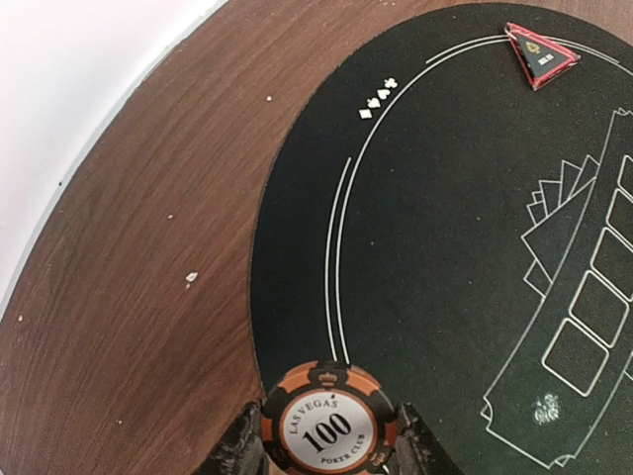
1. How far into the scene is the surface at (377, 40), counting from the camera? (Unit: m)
0.224 metres
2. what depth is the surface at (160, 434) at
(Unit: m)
0.185 metres
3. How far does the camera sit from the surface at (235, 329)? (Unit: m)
0.194 metres
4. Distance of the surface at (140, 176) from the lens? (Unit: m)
0.229 metres
